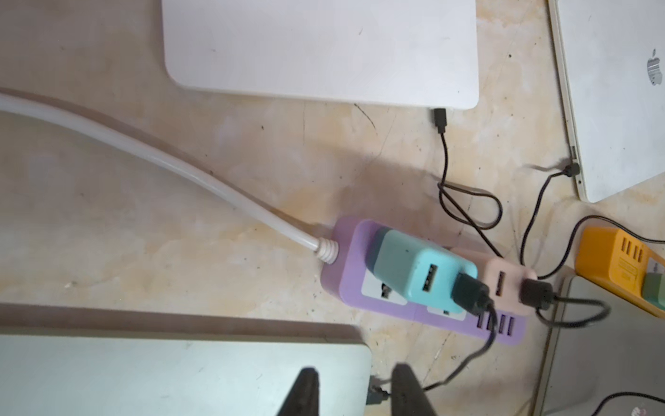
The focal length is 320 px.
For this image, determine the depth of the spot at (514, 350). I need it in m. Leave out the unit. 0.271
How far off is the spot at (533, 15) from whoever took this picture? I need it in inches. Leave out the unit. 10.9
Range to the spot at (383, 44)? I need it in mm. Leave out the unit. 206
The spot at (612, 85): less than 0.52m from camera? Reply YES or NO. YES
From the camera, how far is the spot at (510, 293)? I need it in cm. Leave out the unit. 16.6
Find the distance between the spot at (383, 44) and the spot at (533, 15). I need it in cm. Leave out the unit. 17.8
